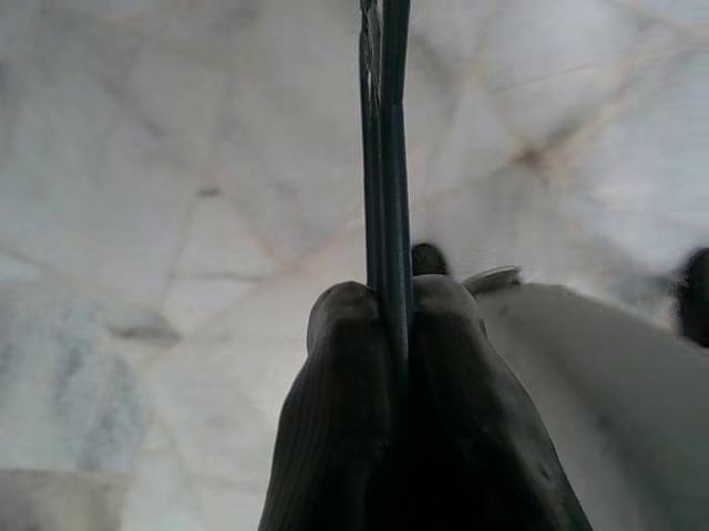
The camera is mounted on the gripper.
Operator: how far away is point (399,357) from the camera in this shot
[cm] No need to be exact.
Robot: The depth is 7 cm.
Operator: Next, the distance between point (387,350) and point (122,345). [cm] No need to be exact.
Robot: Close to 76 cm.
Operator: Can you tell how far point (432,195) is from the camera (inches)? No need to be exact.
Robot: About 24 in.
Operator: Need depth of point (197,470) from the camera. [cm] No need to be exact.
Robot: It's about 72 cm away.
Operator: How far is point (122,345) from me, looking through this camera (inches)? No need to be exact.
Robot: Somewhere near 28 in.
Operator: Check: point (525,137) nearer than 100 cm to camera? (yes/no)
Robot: Yes.
